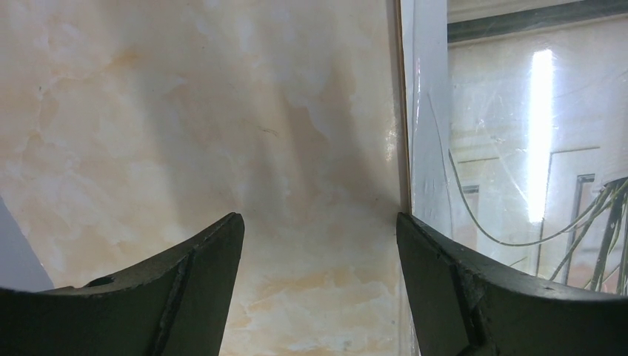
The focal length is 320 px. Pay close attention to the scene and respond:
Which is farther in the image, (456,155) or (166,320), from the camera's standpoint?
(456,155)

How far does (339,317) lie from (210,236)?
96 mm

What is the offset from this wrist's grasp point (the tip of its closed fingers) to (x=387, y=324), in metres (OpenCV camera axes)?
(0.036, 0.059, 0.021)

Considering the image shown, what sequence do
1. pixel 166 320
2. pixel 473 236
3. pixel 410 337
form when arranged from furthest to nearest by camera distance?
pixel 410 337 → pixel 473 236 → pixel 166 320

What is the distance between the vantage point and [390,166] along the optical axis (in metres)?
0.139

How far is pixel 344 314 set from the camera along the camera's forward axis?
0.560 feet

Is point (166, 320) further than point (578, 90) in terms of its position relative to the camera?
No

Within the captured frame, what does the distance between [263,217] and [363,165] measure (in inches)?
2.15

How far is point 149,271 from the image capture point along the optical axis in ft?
0.267

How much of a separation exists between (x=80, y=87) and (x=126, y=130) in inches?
1.03

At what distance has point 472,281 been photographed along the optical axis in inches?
3.00

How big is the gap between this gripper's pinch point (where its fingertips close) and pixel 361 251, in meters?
0.027

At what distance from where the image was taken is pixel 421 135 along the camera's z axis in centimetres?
13.2

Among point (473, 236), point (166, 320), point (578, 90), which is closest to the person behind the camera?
point (166, 320)

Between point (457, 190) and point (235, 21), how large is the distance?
11.5 centimetres

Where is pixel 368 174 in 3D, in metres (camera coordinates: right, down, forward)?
(0.022, -0.001, 0.142)

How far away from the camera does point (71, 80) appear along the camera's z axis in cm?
14.0

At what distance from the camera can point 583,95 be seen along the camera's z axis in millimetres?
121

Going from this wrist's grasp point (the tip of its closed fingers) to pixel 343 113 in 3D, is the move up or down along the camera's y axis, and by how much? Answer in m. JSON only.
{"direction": "up", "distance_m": 0.046}

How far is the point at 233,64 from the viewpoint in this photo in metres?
0.131

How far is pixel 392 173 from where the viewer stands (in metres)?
0.140

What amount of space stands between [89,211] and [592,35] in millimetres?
232

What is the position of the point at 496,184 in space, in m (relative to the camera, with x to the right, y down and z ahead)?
(0.076, 0.003, 0.136)

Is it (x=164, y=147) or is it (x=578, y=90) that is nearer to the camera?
(x=578, y=90)

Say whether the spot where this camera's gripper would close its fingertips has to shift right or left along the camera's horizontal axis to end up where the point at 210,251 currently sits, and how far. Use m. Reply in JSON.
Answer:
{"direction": "left", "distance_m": 0.036}

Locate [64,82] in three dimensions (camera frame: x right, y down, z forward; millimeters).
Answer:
(-113, -42, 140)

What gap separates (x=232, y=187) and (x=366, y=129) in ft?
0.221
